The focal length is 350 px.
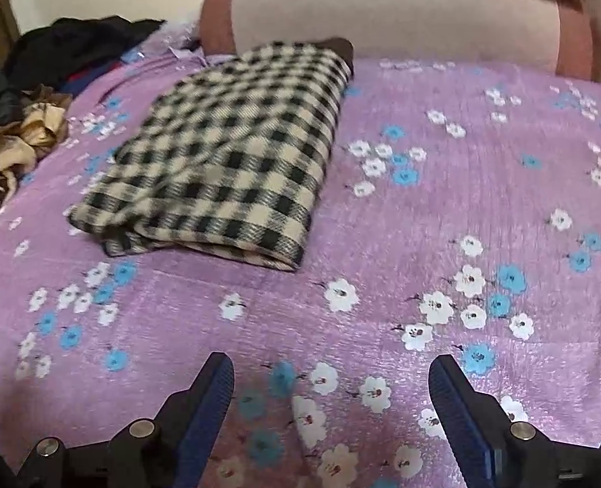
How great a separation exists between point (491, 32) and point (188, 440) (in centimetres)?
68.5

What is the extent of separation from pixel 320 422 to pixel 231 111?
0.299 meters

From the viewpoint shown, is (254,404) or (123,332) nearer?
(254,404)

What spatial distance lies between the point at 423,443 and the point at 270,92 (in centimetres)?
34.8

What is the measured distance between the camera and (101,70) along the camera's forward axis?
674 millimetres

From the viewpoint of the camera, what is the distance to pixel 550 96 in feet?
1.308

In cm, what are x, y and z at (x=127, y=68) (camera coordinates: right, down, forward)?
(-36.3, -36.5, 60.2)

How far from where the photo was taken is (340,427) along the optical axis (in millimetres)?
170

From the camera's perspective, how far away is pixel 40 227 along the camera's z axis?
0.346m

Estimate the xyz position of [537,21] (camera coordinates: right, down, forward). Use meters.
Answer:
(0.409, -0.412, 0.428)

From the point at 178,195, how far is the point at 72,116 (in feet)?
1.670

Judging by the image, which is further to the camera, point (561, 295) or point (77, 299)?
point (77, 299)

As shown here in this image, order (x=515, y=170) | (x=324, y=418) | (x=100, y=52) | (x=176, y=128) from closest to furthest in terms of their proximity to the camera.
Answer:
1. (x=324, y=418)
2. (x=515, y=170)
3. (x=176, y=128)
4. (x=100, y=52)

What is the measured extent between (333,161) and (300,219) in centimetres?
10.8

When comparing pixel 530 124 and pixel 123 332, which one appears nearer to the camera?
pixel 123 332

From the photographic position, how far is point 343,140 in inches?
14.31

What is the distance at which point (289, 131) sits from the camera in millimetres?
305

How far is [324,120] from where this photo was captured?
13.27 inches

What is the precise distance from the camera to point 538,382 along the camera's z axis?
0.530ft

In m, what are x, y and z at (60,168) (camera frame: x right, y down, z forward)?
(-0.370, -0.121, 0.442)

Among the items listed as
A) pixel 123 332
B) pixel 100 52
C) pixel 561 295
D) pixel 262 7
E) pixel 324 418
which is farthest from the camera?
pixel 100 52

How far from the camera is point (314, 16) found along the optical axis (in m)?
0.546

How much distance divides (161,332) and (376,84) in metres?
0.423
